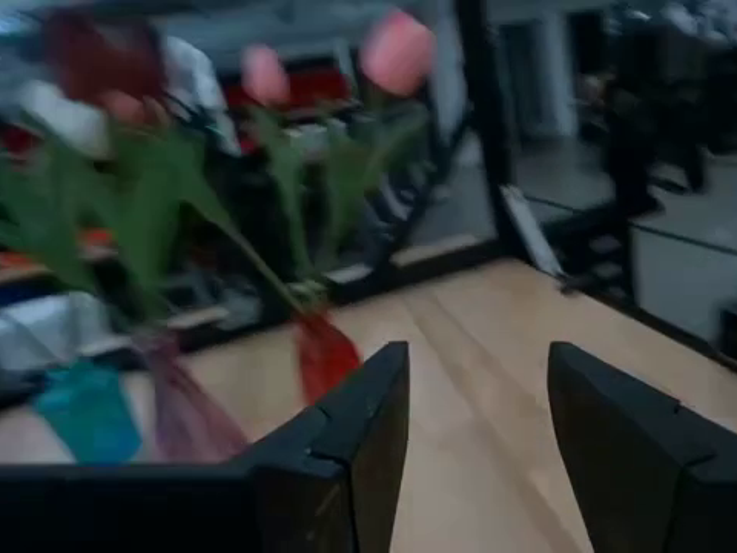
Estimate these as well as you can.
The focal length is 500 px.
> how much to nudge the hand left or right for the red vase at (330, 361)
10.2 centimetres to the left to line up with the red vase at (330, 361).
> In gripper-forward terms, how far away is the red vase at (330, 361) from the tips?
Around 26.5 centimetres to go.
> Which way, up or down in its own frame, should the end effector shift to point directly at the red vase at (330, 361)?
In the gripper's own frame, the vertical direction toward the red vase at (330, 361) is down.
